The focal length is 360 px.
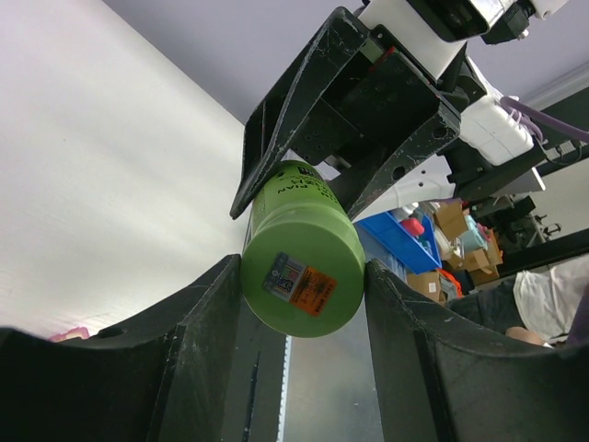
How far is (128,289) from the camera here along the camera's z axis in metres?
0.433

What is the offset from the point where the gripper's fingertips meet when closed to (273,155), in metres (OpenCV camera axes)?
(-0.015, -0.056, 0.051)

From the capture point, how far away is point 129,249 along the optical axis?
0.455m

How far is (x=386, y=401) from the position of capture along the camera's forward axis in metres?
0.107

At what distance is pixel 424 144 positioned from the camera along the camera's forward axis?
0.690 ft

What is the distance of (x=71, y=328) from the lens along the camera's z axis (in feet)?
1.216

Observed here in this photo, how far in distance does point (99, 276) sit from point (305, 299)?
36.3 cm

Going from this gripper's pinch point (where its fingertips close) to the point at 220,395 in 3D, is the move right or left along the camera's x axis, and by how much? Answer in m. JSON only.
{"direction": "left", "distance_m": 0.026}

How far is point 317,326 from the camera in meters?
0.140

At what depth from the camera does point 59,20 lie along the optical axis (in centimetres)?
51.2

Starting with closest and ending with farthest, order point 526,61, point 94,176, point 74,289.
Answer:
point 74,289, point 94,176, point 526,61

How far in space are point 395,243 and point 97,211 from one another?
0.778 m

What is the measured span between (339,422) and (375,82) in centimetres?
58.8

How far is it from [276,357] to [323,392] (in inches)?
4.80

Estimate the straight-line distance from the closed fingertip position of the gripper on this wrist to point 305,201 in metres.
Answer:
0.028

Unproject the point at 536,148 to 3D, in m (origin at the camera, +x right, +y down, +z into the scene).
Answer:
(0.301, -0.092, 0.452)

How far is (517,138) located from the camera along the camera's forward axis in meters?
0.430

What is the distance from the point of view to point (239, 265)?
13.9 centimetres

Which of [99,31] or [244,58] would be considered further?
[244,58]

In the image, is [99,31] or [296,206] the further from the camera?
[99,31]

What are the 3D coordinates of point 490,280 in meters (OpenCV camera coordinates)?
(2.085, 0.642, 3.899)

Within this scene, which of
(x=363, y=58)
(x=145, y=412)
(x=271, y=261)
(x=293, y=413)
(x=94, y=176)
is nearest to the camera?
(x=145, y=412)

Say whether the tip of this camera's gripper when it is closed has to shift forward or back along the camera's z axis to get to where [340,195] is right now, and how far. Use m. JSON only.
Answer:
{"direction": "forward", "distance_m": 0.092}

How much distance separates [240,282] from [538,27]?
0.774 meters

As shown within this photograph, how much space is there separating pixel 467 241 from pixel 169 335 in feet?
13.474

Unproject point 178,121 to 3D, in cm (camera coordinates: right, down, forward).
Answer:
(-20.8, -17.3, 61.6)

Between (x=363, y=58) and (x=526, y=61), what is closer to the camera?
(x=363, y=58)
